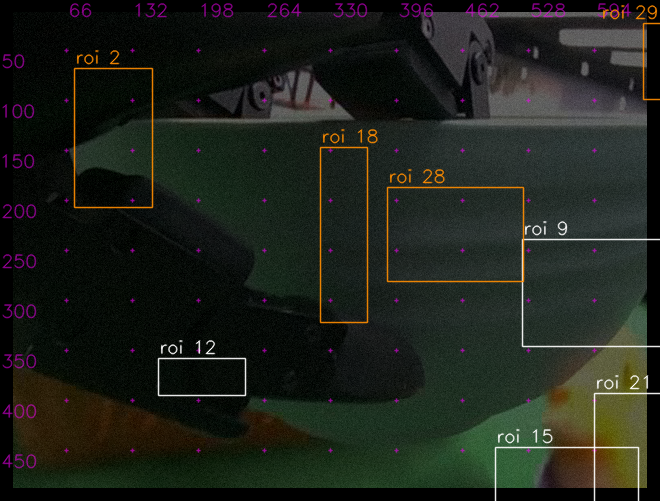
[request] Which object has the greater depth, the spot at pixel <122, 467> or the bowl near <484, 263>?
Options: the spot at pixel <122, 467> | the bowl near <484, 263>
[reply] the spot at pixel <122, 467>
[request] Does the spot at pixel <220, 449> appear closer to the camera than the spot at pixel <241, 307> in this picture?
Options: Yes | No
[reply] No
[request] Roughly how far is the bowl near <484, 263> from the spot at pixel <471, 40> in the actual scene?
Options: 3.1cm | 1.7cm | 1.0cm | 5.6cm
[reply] 5.6cm
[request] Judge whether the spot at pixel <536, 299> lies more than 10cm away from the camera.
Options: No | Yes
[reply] Yes
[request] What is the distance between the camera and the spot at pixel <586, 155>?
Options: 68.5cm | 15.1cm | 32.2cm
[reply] 15.1cm
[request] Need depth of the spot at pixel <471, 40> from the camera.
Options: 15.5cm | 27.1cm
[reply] 15.5cm
